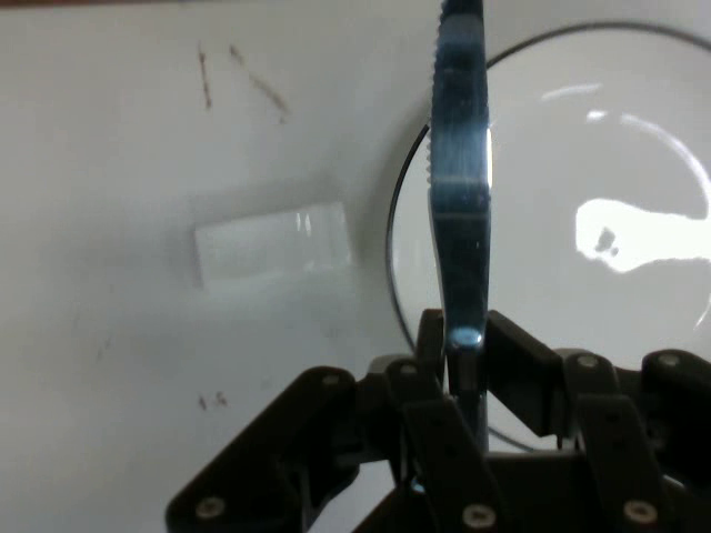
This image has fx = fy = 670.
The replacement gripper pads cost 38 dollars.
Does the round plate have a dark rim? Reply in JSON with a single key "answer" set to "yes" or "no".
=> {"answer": "yes"}
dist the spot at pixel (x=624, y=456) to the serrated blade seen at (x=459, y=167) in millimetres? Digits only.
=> 65
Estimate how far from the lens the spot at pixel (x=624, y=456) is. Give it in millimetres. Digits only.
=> 104
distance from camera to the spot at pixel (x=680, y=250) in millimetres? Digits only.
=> 306
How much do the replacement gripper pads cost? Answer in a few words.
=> 38 dollars
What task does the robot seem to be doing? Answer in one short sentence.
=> The gripper seems to be holding a knife, perhaps to cut the white block.
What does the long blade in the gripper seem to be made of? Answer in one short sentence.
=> It seems to be made of shiny metal.
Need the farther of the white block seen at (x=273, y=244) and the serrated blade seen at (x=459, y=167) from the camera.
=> white block
